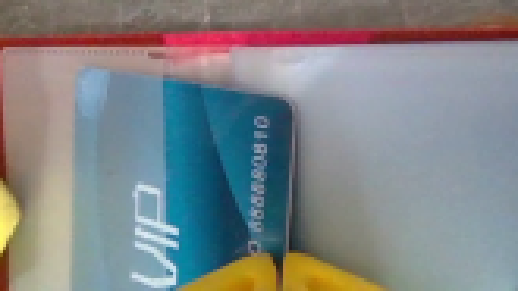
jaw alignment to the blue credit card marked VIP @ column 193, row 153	1.7 cm to the left / 1.6 cm up
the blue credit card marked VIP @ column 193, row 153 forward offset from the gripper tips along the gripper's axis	1.7 cm
